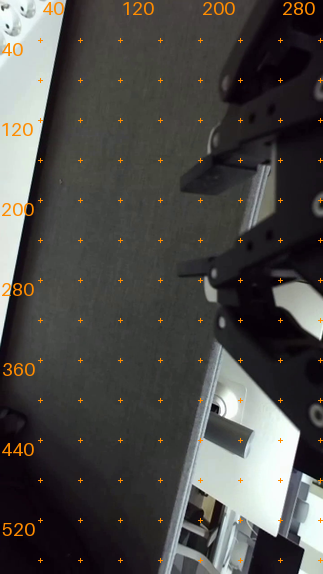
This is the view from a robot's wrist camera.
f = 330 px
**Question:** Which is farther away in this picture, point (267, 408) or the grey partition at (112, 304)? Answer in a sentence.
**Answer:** Between the grey partition at (112, 304) and point (267, 408), the one that lies farther from the camera is point (267, 408).

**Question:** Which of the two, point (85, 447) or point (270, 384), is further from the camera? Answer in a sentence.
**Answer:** In this photo, of point (85, 447) and point (270, 384), the more distant one is point (85, 447).

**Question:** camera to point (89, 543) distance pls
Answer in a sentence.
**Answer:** The distance between the lens and point (89, 543) is 543 mm.

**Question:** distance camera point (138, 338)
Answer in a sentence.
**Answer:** Seen from the camera, point (138, 338) lies at a depth of 507 mm.

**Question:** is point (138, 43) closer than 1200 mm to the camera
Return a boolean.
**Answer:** True

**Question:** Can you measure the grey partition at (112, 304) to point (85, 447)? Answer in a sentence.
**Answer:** A straight line from the grey partition at (112, 304) to point (85, 447) would be 247 mm long.

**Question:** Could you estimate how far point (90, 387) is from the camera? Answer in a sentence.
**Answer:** The camera depth at point (90, 387) is 550 mm.

